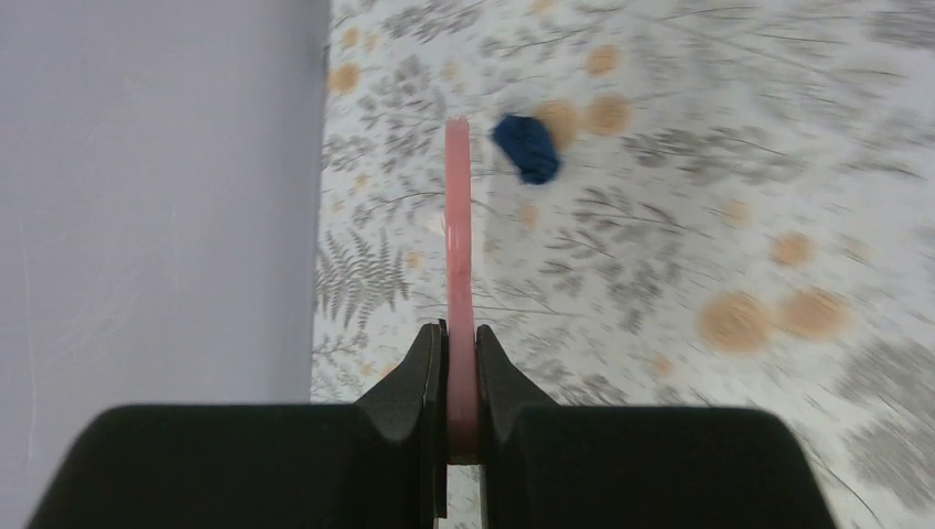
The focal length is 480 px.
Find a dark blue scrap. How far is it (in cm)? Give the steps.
Location: (520, 135)
Edges: (510, 160), (547, 134)
Size in the image = √((547 − 510)² + (160 − 134)²) = 45 px
Actual size ≈ 3.3 cm
Distance from the camera = focal length × actual size ÷ size in the image = 480 × 3.3 ÷ 45 = 35.2 cm
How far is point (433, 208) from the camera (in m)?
0.41
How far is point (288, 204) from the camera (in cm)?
51.5
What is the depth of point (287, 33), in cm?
49.3
